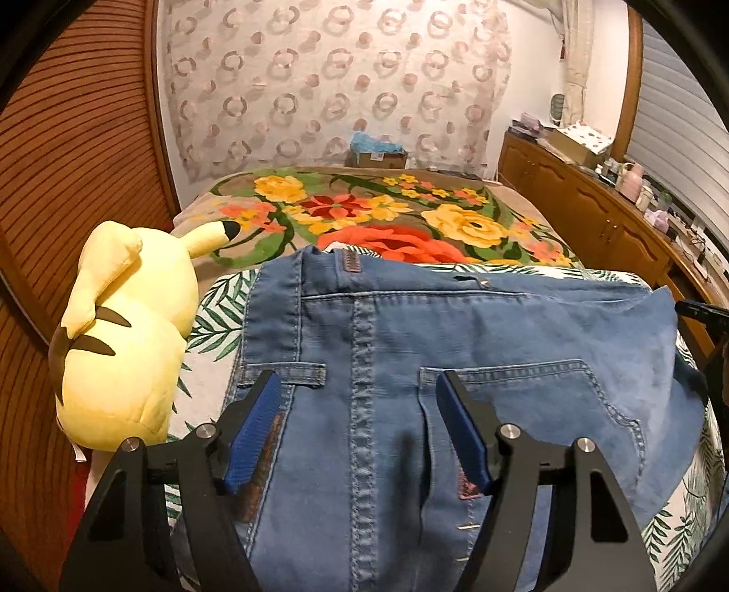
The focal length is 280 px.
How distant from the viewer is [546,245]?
0.81 m

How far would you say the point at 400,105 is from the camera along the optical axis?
140.8 cm

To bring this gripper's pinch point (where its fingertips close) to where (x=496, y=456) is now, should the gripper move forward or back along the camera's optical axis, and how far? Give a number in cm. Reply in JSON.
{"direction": "back", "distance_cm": 6.5}

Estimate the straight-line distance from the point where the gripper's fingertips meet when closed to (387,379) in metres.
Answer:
0.03

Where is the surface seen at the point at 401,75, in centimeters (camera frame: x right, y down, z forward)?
(26.4, -138.8, 125.8)

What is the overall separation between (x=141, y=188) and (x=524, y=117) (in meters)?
2.19

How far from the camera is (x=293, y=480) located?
0.12m

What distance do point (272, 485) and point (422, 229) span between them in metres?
0.76

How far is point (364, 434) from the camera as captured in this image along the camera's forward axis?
0.14m

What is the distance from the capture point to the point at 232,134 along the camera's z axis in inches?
52.97

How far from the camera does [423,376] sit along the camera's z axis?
0.15 meters

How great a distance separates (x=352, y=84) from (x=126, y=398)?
1769 millimetres

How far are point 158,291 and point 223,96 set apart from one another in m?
1.54

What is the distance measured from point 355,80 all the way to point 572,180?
1382mm

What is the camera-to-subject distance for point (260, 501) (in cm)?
10.6

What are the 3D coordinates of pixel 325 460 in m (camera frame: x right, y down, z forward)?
(-0.017, 0.079, 0.128)

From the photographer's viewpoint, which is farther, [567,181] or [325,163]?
[325,163]

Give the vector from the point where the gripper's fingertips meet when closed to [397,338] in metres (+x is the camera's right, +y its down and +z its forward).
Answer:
(0.023, -0.016, 0.030)

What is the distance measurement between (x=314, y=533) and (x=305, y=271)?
14.9 centimetres

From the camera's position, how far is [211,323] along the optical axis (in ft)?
0.63

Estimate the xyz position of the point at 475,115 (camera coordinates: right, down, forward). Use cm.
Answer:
(79.2, -127.0, 143.9)

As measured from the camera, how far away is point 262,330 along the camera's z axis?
0.17 meters

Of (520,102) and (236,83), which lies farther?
(520,102)

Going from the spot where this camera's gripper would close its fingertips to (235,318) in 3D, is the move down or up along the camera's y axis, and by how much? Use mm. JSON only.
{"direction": "up", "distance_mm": 25}

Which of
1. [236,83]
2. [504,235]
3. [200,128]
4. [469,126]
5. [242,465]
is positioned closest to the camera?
[242,465]

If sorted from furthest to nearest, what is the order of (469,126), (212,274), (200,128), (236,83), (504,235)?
(469,126), (200,128), (236,83), (504,235), (212,274)
